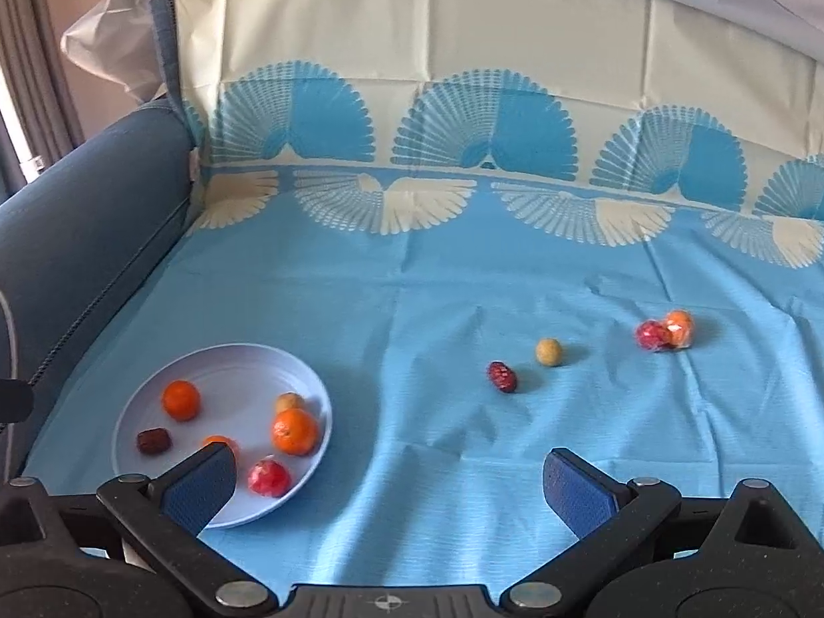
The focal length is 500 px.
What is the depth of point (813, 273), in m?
0.518
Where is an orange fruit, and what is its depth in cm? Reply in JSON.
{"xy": [296, 432], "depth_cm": 38.2}
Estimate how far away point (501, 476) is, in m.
0.369
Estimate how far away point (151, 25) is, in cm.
63.1
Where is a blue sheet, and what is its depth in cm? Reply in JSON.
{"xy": [799, 384], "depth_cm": 38.7}
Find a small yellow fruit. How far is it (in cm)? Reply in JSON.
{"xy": [547, 351], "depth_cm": 44.7}
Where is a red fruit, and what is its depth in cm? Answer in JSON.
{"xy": [270, 480], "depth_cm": 35.3}
